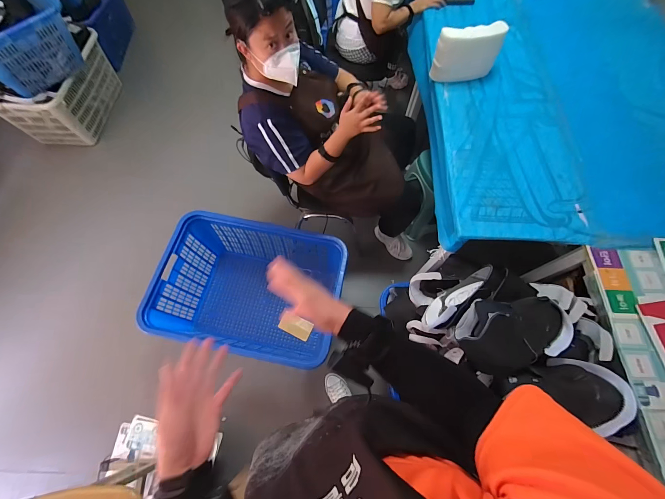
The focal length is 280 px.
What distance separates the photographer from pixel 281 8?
768 mm

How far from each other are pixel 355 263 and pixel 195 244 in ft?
3.137

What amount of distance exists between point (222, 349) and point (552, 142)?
1.369 m

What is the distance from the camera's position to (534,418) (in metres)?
0.266

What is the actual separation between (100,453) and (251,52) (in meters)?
2.071

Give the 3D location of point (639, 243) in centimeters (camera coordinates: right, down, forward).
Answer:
(101.3, -1.9, 94.5)

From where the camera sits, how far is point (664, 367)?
2.700 ft

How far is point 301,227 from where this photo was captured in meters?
1.451

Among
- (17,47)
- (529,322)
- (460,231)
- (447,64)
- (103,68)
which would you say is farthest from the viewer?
(103,68)

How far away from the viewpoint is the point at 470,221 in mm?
972

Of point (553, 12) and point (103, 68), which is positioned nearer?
point (553, 12)

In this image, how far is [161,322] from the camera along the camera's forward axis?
49.96 inches

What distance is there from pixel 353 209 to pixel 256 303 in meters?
0.797

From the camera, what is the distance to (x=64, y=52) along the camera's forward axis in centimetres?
168.4

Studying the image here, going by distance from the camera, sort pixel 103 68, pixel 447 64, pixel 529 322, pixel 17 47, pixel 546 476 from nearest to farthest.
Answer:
pixel 546 476
pixel 529 322
pixel 447 64
pixel 17 47
pixel 103 68

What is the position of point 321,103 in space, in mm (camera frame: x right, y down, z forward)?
(-43, -546, 1064)

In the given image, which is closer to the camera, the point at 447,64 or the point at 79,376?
the point at 447,64

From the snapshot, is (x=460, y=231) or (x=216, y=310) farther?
(x=216, y=310)

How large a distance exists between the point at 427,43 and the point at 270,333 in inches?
67.76

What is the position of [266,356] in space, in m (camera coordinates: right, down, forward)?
(-0.282, 0.453, 1.207)

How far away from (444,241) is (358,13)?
4.554 feet

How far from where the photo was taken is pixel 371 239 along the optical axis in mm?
1789

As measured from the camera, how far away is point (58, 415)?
4.902ft
